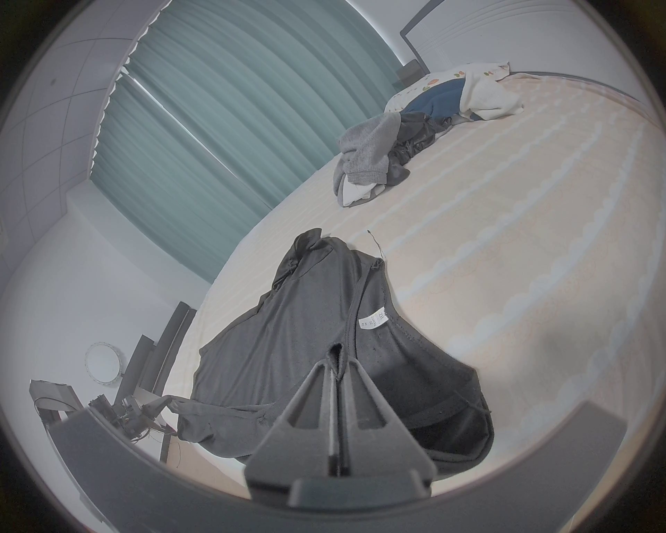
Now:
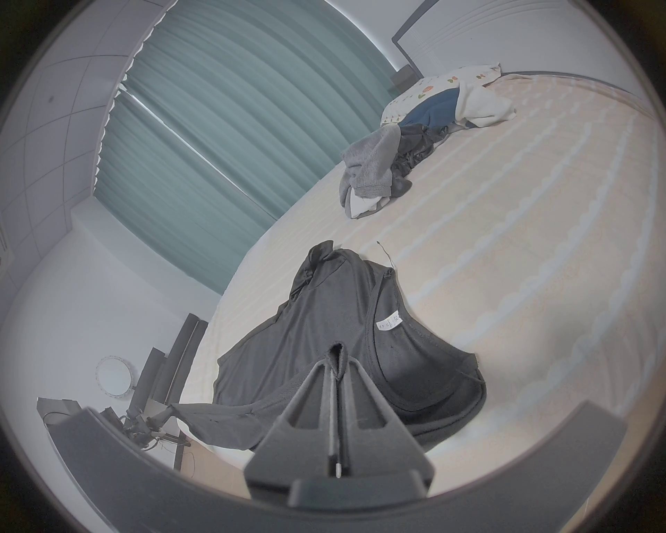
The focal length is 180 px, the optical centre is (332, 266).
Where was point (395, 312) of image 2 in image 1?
[381, 309]
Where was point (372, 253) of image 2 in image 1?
[361, 242]
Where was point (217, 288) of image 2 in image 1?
[208, 277]
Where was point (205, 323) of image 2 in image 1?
[194, 312]
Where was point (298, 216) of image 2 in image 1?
[292, 205]
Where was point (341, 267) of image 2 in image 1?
[327, 256]
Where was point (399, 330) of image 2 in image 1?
[383, 330]
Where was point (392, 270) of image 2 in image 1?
[381, 261]
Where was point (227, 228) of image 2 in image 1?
[222, 216]
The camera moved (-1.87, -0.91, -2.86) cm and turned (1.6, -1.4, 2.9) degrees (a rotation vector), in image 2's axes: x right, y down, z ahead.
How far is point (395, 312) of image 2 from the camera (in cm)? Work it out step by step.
Same point in image 1: (381, 309)
Lens distortion: small
With the camera's turn undone = (381, 309) rotated by (-1.6, 1.4, -2.9) degrees = (388, 312)
Shift in x = 388 - 395 = -7 px, too small to triangulate
Depth ≈ 20.8 cm
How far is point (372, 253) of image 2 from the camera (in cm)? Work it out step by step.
Same point in image 1: (361, 242)
Lens distortion: small
With the camera's turn undone = (361, 242) rotated by (-1.6, 1.4, -2.9) degrees = (364, 245)
Shift in x = 364 - 372 = -8 px, too small to triangulate
Depth ≈ 31.7 cm
